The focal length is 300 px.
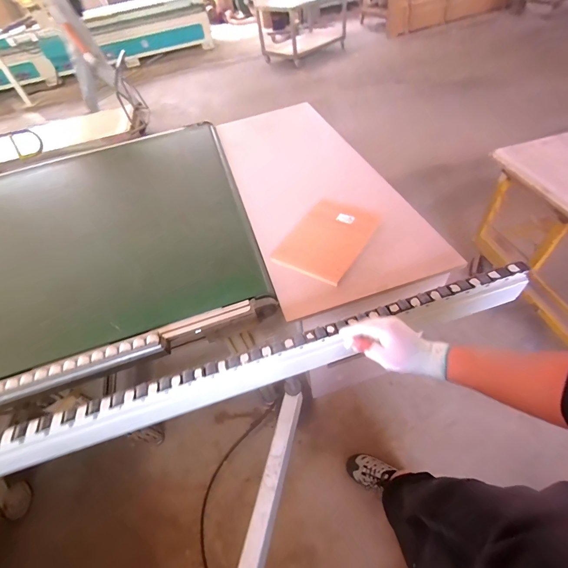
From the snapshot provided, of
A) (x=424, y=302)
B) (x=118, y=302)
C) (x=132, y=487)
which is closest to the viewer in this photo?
(x=424, y=302)

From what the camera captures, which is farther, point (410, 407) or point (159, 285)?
point (410, 407)

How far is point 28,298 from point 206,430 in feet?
3.128

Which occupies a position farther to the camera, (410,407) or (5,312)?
(410,407)

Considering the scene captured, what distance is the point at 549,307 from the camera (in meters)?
1.376

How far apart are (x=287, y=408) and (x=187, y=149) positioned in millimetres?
1386

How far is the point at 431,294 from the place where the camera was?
2.217 ft

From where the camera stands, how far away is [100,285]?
0.876 meters

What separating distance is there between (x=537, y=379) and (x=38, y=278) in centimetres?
161.1

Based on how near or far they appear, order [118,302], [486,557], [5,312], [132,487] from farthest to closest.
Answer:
[132,487] > [5,312] > [118,302] > [486,557]

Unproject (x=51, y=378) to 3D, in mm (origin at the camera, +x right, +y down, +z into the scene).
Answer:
(-605, 246, 773)

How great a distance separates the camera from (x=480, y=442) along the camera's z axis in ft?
4.139

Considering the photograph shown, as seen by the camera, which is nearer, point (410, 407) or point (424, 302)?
point (424, 302)

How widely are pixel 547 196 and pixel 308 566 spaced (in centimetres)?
168.1

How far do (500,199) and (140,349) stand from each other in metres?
1.692

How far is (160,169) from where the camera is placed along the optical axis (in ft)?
4.888

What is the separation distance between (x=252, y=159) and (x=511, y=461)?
67.90 inches

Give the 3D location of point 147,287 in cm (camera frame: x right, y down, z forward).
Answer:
(-42.2, 1.0, 91.8)

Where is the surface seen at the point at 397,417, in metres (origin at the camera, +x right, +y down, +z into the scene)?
(0.559, 0.660, 1.469)

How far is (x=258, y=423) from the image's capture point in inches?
57.80

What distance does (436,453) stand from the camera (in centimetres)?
125.7

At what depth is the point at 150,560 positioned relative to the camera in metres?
1.137

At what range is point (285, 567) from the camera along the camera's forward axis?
42.36 inches
